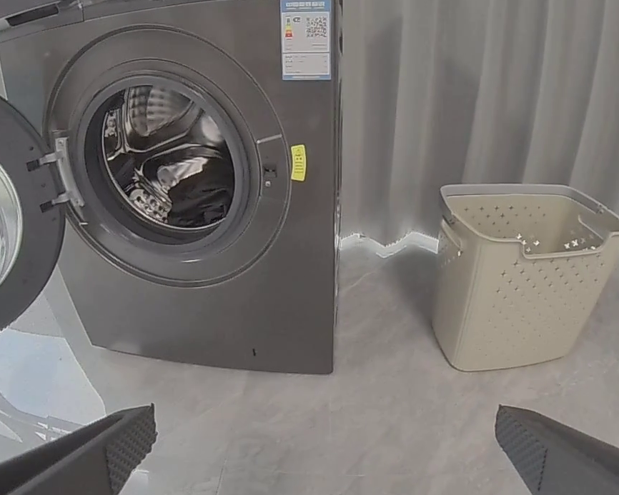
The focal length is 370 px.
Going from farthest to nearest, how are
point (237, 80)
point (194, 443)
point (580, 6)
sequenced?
point (580, 6), point (194, 443), point (237, 80)

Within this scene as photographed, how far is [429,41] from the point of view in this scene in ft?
2.938

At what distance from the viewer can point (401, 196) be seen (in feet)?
3.712

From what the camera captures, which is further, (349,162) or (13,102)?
(349,162)

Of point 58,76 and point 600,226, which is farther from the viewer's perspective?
point 600,226

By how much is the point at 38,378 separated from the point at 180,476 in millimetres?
449

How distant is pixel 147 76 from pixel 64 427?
69.3 cm

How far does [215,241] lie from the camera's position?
0.622m

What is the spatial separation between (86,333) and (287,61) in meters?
0.847

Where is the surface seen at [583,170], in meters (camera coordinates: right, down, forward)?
(0.874, -0.236, 0.996)

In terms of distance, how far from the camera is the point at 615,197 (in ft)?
3.353

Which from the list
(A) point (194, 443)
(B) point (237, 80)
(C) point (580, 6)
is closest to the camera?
(B) point (237, 80)

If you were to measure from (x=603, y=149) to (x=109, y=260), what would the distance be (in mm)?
1399

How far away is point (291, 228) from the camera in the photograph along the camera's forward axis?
58.6 centimetres

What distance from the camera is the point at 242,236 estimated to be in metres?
0.610

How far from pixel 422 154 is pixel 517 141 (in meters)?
0.290

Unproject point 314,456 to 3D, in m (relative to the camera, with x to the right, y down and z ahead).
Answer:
(0.008, 0.374, 0.618)

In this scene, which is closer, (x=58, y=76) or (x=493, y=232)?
(x=58, y=76)

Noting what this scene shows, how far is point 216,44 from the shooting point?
0.450 metres

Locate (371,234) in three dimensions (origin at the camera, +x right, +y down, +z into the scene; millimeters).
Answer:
(206, -43, 1227)

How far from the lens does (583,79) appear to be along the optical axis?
86.4 cm

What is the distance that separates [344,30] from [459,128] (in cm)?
43.1

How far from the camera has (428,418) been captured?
672mm
